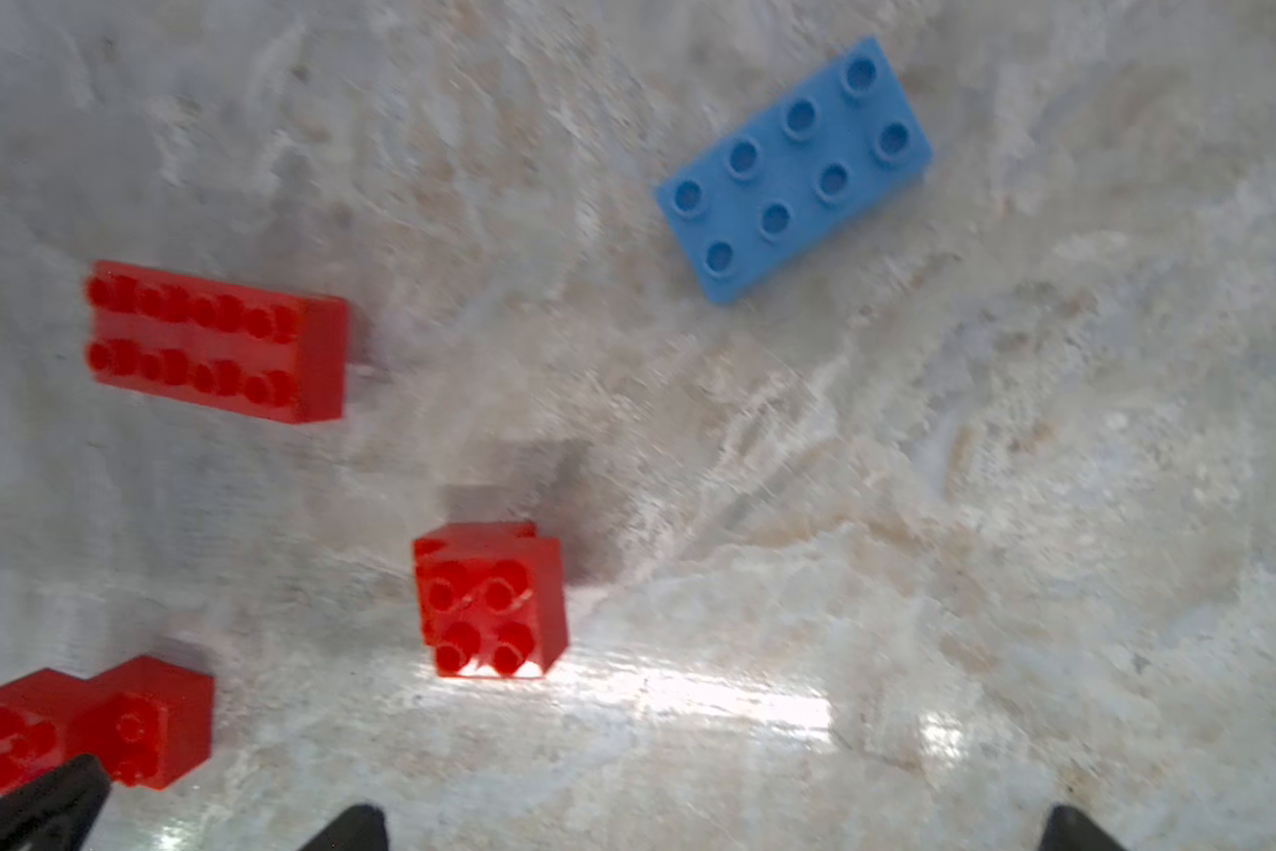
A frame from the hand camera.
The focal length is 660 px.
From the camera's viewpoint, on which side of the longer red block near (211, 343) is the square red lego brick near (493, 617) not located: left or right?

left

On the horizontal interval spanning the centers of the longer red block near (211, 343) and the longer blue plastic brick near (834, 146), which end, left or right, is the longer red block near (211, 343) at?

left

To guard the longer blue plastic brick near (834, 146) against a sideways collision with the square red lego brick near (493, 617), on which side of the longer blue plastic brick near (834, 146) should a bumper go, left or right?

left

